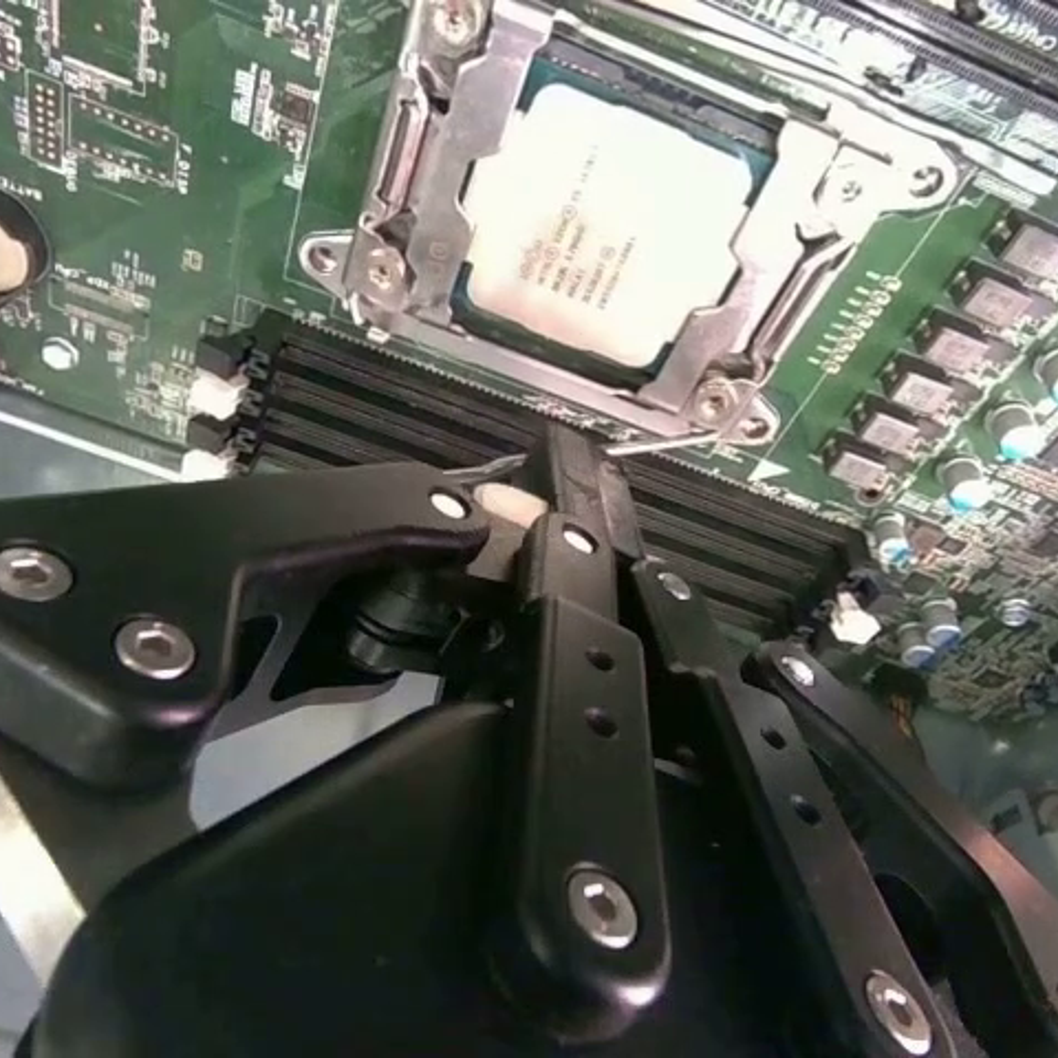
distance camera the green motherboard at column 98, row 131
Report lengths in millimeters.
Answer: Around 161 mm.
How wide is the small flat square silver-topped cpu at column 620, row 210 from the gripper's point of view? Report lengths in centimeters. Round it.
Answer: I'd say 5 cm.
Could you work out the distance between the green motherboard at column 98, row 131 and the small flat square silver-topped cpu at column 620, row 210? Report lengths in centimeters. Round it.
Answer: roughly 10 cm
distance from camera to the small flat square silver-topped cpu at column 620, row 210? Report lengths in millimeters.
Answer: It's 150 mm away.
